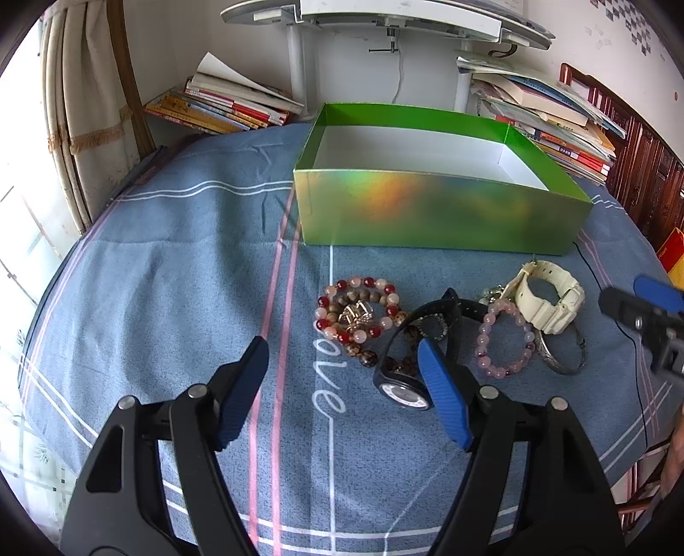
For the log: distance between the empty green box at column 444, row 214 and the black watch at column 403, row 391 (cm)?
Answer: 13.3 cm
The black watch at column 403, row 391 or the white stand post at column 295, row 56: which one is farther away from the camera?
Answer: the white stand post
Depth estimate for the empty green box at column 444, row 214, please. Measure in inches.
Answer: 7.4 in
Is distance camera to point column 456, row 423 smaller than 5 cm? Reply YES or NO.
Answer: NO
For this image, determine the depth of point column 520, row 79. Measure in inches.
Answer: 9.8 in
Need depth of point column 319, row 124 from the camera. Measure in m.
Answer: 0.257 m
